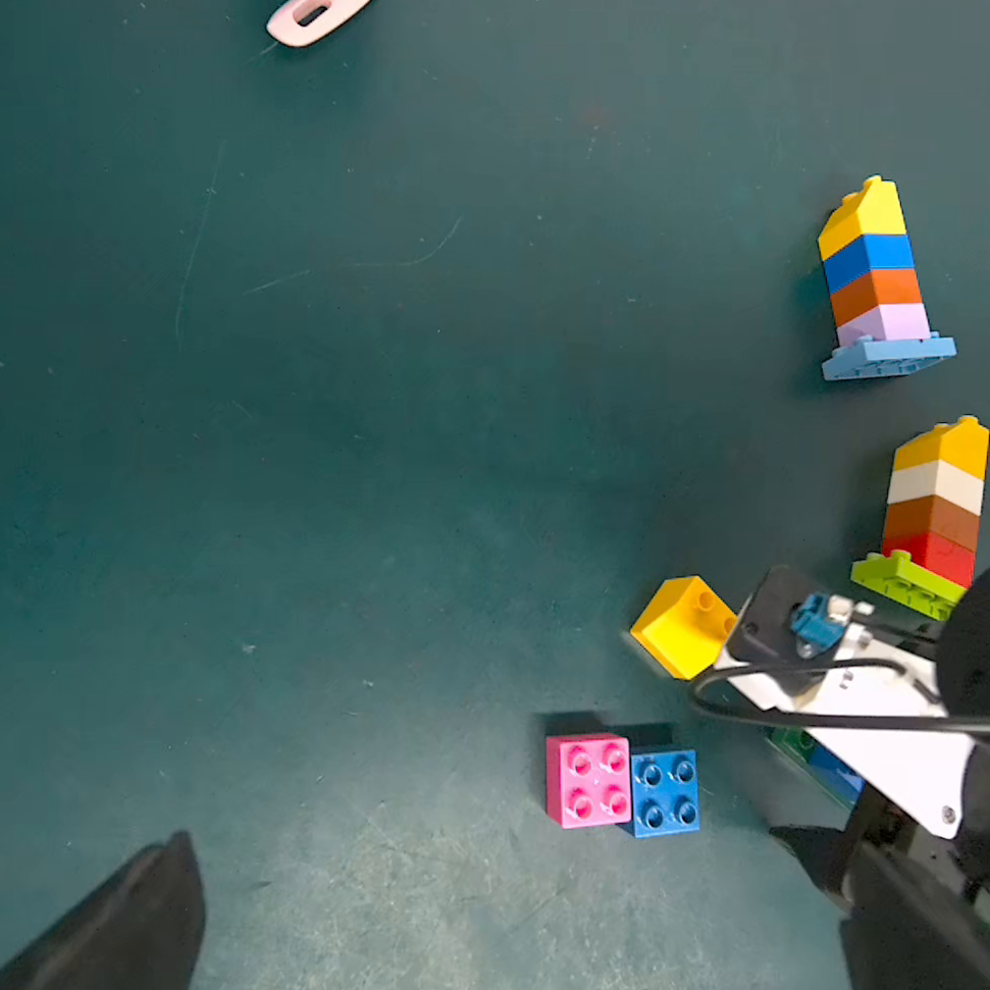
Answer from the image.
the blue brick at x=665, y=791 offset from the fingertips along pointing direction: 6 inches
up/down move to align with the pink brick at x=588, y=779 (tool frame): down 5 inches
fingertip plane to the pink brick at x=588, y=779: 6 inches
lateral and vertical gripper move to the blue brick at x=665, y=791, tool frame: right 2 inches; down 6 inches
